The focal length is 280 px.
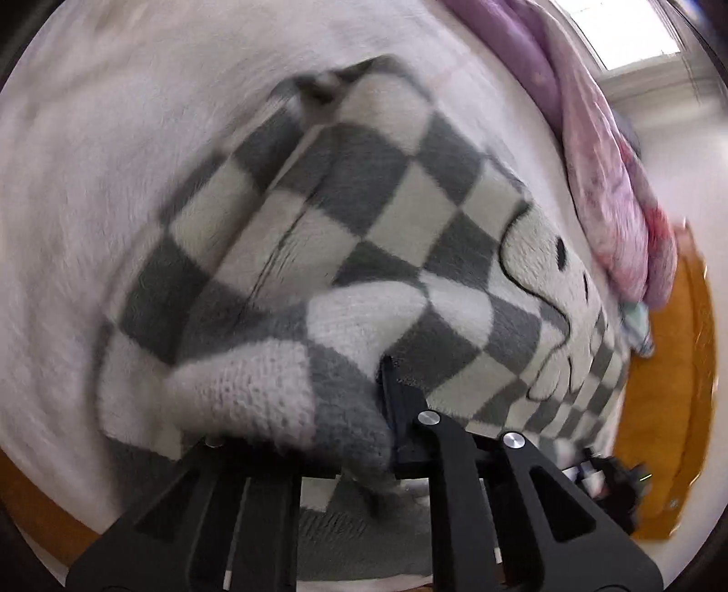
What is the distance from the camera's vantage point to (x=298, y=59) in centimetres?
14.5

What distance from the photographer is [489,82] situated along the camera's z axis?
1.045 feet

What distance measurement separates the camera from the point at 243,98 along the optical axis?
12.7 centimetres

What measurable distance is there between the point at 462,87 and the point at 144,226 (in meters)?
0.369

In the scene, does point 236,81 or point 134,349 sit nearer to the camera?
point 134,349

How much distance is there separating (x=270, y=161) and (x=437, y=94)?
217mm

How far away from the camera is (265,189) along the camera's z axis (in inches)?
5.23

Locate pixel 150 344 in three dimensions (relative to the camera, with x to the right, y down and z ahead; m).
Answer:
(-0.099, 0.024, 0.101)

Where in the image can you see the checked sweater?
(387,219)

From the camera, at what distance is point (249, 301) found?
0.114 metres

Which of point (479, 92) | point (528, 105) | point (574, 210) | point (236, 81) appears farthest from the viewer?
point (574, 210)

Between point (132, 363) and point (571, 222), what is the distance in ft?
2.129

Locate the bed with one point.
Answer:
(114,150)

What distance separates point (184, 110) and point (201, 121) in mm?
16

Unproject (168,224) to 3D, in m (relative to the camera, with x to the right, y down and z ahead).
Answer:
(-0.095, -0.033, 0.108)

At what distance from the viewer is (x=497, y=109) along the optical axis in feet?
1.014

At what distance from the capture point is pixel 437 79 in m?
0.240

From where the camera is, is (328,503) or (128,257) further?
(328,503)

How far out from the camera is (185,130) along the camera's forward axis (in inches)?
4.48
